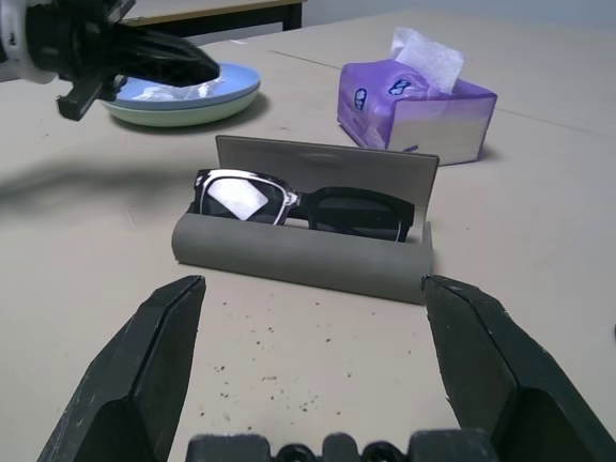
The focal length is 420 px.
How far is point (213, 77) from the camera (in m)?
0.295
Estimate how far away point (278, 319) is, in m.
0.226
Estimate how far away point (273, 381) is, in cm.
19.4
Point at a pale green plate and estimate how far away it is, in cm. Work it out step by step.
Location: (211, 113)
Edges: (114, 116), (247, 106)
Apparent span = √((247 − 114)² + (116 − 106)²) = 133 px
Physical span ≈ 14.3 cm
Distance = focal length × physical span ÷ apparent span = 420 × 14.3 ÷ 133 = 45.2 cm
